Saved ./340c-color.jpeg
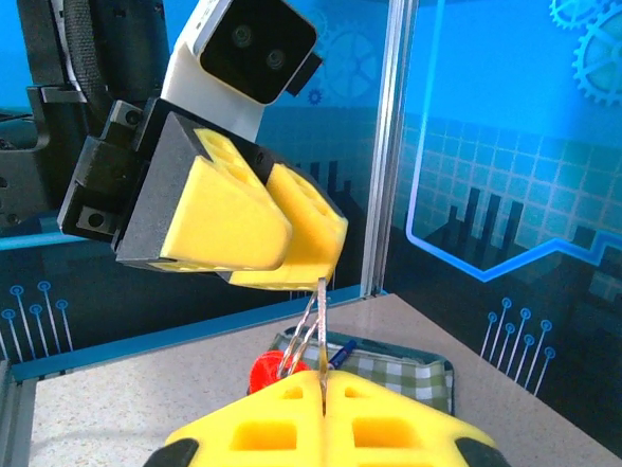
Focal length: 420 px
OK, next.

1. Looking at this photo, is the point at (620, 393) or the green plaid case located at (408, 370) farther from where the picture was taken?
My answer is the green plaid case located at (408, 370).
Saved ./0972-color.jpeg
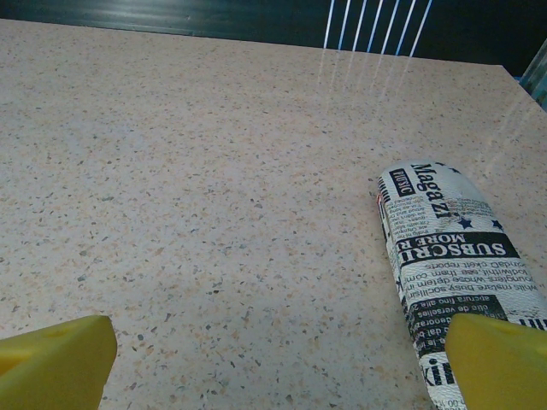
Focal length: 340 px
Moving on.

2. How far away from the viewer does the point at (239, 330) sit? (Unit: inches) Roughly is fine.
7 inches, roughly.
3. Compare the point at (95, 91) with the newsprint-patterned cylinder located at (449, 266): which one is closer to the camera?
the newsprint-patterned cylinder located at (449, 266)
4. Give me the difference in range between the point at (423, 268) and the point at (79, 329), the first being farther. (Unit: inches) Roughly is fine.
That's about 3 inches.
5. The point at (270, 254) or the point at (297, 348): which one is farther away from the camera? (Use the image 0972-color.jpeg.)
The point at (270, 254) is the farther one.
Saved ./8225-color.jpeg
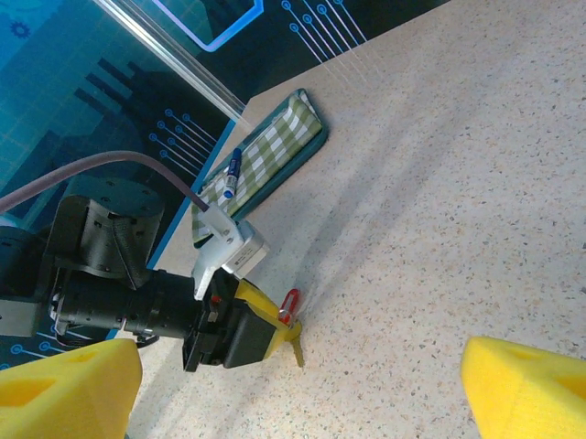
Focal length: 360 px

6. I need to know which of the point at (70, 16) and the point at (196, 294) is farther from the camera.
That's the point at (70, 16).
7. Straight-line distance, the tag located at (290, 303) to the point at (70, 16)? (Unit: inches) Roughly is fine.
My estimate is 30 inches.
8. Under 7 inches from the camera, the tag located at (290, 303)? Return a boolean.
false
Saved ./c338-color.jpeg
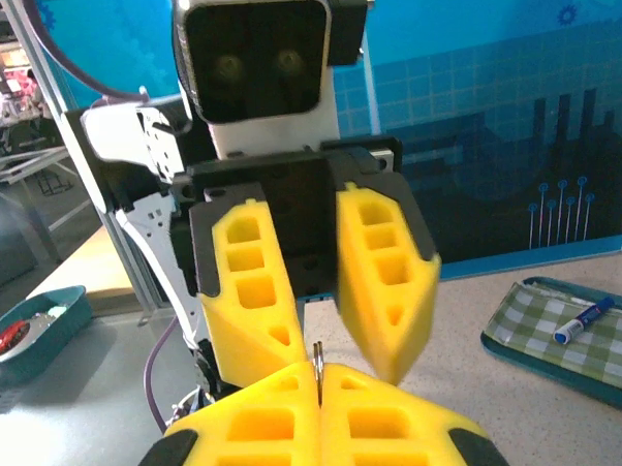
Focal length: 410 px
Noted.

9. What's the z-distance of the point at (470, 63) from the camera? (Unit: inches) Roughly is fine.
It's roughly 27 inches from the lens.
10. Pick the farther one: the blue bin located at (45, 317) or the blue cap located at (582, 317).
The farther one is the blue bin.
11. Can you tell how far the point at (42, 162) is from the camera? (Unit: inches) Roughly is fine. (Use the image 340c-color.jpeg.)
Maybe 9 inches.
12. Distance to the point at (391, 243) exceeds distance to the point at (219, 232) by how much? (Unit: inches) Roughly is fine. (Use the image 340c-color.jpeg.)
32 inches behind.
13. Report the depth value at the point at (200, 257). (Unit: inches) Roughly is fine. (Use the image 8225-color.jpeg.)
The camera is 12 inches from the point at (200, 257).
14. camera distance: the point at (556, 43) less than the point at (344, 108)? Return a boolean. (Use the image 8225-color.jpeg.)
true
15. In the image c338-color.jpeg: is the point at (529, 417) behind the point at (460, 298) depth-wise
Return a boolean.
false
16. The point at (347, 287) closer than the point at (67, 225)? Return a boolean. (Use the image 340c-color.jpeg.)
false
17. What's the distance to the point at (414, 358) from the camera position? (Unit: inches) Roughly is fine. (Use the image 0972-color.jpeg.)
It's about 7 inches away.
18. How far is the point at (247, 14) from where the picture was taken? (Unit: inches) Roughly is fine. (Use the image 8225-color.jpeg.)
The depth is 27 inches.
